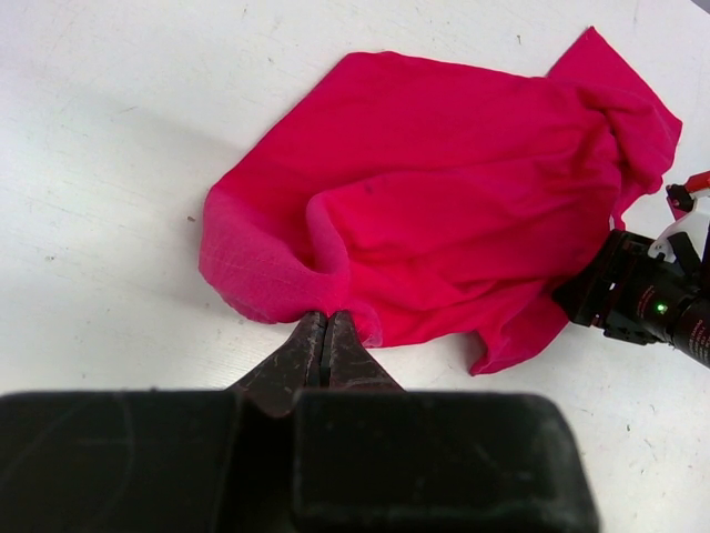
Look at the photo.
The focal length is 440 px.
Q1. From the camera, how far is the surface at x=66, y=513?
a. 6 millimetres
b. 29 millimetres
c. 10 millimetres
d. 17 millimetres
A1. b

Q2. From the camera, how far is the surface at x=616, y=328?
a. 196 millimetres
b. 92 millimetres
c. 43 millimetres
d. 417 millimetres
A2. d

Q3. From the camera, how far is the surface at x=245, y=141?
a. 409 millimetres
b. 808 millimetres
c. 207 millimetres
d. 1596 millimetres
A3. a

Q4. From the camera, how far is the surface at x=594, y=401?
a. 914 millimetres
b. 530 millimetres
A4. b

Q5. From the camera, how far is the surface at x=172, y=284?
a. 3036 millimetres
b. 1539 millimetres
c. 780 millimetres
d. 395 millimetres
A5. d

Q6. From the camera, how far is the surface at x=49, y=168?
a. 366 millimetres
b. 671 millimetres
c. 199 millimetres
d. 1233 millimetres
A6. a

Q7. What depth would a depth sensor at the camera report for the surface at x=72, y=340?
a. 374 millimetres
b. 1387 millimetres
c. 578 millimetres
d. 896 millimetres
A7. a

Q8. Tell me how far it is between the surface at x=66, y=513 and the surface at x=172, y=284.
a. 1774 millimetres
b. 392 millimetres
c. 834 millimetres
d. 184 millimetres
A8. b

